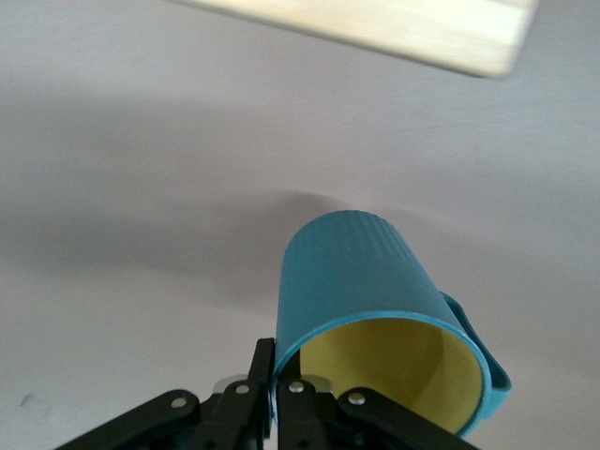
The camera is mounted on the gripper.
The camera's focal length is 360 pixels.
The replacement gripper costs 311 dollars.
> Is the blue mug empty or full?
It looks empty.
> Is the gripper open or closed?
The gripper is closed on the mug's rim.
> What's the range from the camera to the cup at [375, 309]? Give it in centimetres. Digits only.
11.6
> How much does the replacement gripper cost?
The replacement gripper costs 311 dollars.
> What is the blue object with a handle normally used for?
It is normally used for holding drinks.
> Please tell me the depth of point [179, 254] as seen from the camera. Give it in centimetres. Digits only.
27.5
